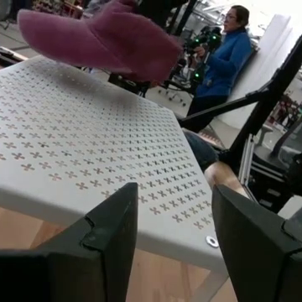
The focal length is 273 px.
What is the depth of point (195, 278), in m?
0.33
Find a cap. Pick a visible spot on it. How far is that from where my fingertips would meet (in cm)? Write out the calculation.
Where the fingertips would meet: at (177, 201), depth ≈ 11.0 cm
Cap: at (99, 38), depth ≈ 30.7 cm
Forward = object depth - fingertip depth = 30.7 - 11.0 = 19.7 cm
Right of the fingertips ≈ -6.9 cm
Down from the fingertips ≈ -15.0 cm
Straight-line distance = √(forward² + right² + down²) = √(19.7² + (-6.9)² + (-15.0)²) = 25.7 cm
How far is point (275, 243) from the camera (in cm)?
6.3
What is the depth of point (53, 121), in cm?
21.5
